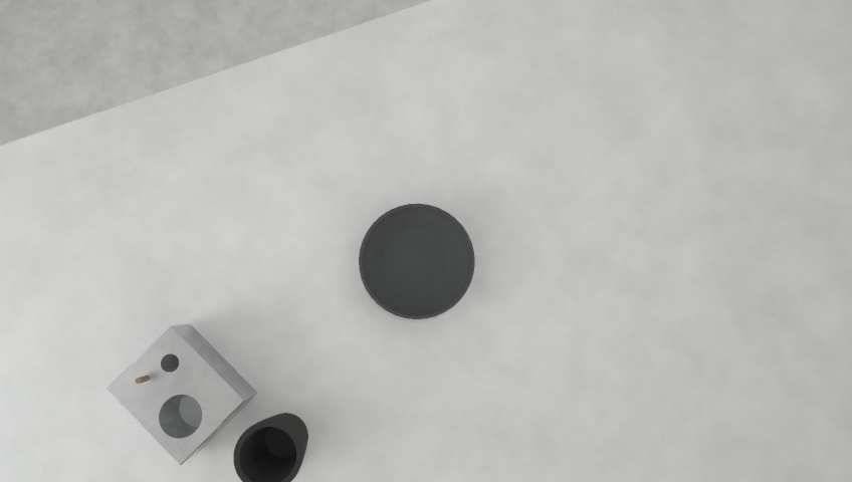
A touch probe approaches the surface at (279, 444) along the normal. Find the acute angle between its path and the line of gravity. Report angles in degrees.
0
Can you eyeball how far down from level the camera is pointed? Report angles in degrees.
83
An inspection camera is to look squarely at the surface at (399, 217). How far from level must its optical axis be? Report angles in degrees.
39
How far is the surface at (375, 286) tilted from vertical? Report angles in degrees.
39
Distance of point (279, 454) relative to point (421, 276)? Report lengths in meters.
0.211
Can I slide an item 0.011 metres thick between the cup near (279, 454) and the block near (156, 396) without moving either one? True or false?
True
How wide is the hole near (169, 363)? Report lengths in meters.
0.016
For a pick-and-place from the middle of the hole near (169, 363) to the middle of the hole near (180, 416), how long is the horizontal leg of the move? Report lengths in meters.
0.046
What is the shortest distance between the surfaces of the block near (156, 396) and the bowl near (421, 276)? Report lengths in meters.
0.140
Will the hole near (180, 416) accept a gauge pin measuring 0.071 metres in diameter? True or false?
False
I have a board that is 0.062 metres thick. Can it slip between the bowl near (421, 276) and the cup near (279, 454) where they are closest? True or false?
True
